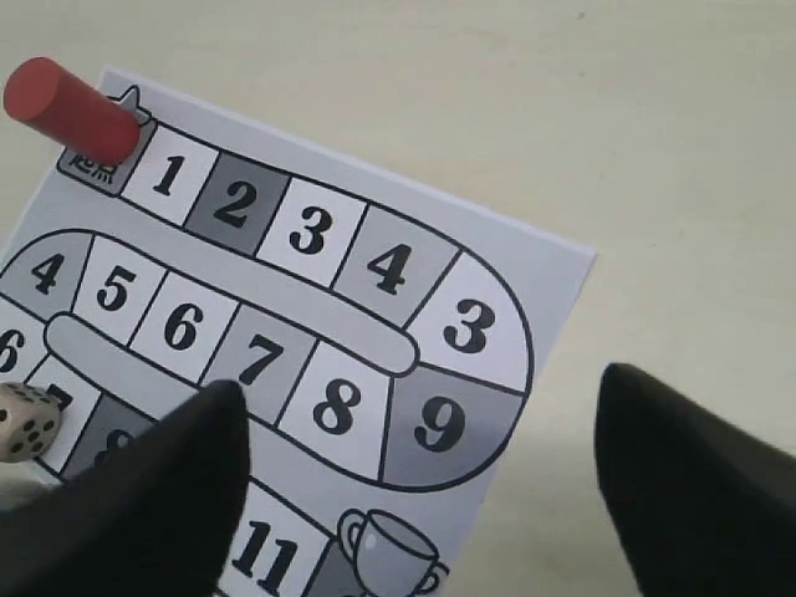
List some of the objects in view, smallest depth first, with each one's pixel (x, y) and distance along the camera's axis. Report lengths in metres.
1. paper board game sheet: [387, 337], 0.267 m
2. red cylinder: [41, 95], 0.291 m

